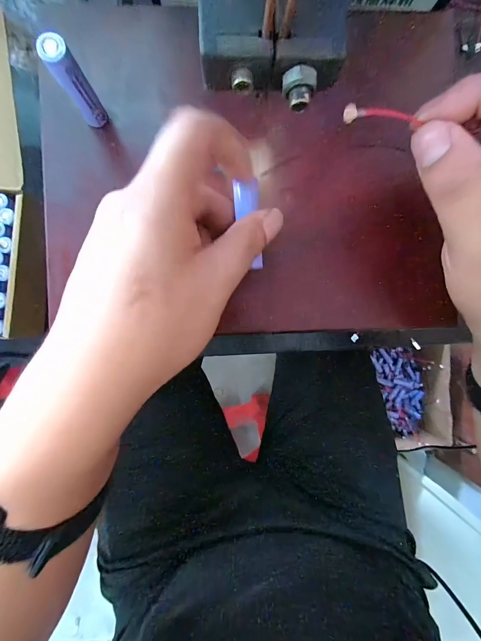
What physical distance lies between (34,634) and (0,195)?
326 mm

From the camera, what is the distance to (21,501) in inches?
5.25

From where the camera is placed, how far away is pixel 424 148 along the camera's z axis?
0.427 ft

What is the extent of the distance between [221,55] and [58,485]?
0.197m

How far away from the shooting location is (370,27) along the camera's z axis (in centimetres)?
24.3

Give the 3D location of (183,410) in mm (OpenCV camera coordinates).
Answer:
(-87, 137, 457)

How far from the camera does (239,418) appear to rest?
2.934 ft

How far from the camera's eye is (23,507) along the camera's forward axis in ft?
0.441

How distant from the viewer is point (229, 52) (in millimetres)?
115

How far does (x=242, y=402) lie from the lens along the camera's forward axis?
967mm

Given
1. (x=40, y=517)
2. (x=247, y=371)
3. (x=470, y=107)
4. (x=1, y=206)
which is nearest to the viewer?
(x=470, y=107)

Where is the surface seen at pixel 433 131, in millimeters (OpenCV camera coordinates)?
(81, -80, 126)

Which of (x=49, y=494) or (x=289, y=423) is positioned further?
(x=289, y=423)

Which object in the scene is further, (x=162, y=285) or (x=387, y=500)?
(x=387, y=500)

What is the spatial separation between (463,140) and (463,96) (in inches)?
0.62

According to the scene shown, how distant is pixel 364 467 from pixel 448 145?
439 mm

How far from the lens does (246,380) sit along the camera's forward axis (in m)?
0.978

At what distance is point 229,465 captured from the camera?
44.9cm

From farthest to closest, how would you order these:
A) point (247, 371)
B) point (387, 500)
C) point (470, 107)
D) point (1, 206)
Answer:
1. point (247, 371)
2. point (387, 500)
3. point (1, 206)
4. point (470, 107)

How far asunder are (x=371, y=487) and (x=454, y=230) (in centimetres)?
41.5

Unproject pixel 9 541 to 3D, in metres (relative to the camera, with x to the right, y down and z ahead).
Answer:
(-0.103, 0.098, 0.133)

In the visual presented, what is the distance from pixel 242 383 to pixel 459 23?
0.867 metres
